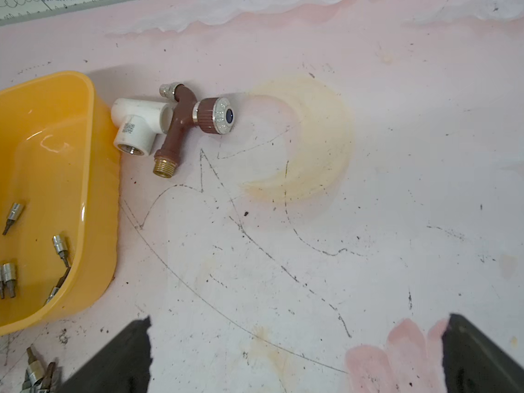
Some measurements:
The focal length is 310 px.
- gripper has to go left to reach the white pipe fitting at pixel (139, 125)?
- yes
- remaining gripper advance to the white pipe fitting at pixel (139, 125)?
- about 0.254 meters
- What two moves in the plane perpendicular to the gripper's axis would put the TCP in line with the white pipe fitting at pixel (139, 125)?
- left by 0.171 meters; down by 0.036 meters
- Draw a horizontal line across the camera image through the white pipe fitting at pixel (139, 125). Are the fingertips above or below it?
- below
